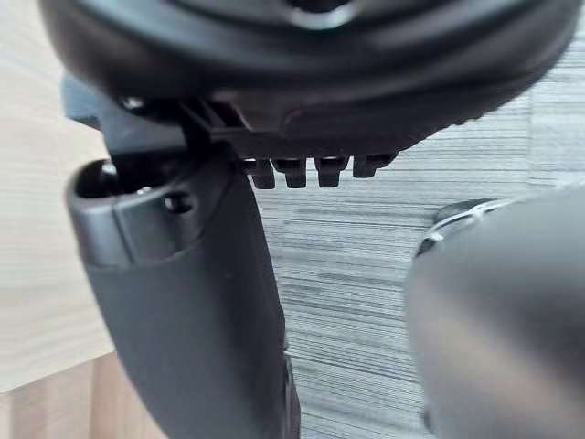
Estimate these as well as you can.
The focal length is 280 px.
> how far past the point at (556, 358) is the wooden panel at (27, 230), depth-wise
Report lengths in inches. Tell me briefly.
The wooden panel at (27, 230) sits 4.9 in further back.
> How far away does the point at (69, 310) sit from the point where this was shot in inches? Tell me briefly.
Roughly 11.3 in from the viewpoint.
> Tell which is farther away: the point at (64, 316) or the point at (256, 412). Tell me briefly.
The point at (64, 316), I'd say.
> what depth is the point at (312, 199) at
Report lengths in inches. Tell me briefly.
24.9 in or so.
> Compare the depth of the point at (249, 37) and the point at (547, 248). Which is farther? Tell me briefly.
That would be the point at (547, 248).
> How far is it from the point at (249, 37) over to the wooden panel at (27, 230) in inches? Tell me briefly.
Approximately 12.5 in.
